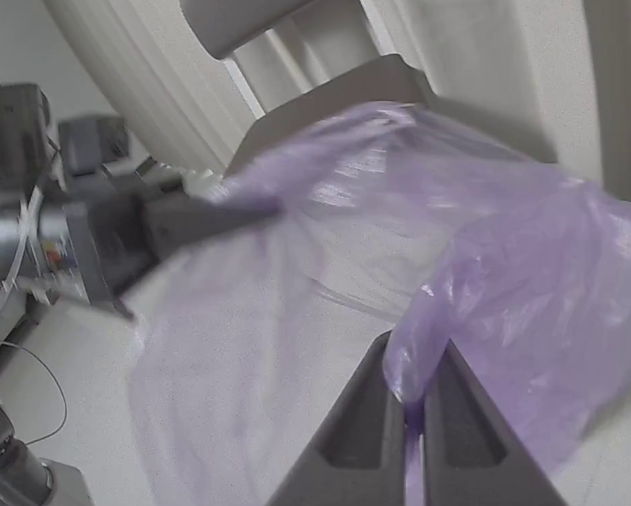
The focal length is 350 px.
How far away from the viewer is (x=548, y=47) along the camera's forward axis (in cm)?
32.1

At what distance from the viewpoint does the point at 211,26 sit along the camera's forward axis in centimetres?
63.2

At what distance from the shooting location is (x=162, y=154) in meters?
2.412

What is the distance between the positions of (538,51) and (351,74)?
0.378m

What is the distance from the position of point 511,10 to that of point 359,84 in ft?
0.976

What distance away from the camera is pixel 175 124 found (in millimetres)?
1626

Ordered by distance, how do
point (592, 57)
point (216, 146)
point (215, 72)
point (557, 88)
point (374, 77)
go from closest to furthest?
point (592, 57), point (557, 88), point (374, 77), point (215, 72), point (216, 146)

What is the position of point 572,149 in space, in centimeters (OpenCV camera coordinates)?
(37.6, -13.6, 40.7)

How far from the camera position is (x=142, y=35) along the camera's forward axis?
1067 millimetres

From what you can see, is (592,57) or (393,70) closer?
(592,57)

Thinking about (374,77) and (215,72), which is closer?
(374,77)

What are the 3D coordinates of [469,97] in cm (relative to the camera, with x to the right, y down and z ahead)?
(22.9, -22.9, 45.3)

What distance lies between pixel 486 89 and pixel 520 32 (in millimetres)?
102

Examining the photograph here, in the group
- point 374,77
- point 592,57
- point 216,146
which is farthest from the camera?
point 216,146

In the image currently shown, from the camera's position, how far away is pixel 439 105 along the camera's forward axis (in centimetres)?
48.1

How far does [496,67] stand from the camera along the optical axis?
1.338 feet

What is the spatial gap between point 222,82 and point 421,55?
751 millimetres

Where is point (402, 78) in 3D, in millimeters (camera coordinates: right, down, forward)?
(132, -272, 493)

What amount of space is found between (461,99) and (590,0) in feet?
0.808

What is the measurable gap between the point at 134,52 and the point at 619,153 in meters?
1.647

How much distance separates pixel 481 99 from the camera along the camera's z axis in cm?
45.1

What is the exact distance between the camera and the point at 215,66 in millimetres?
946

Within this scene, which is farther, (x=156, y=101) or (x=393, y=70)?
(x=156, y=101)
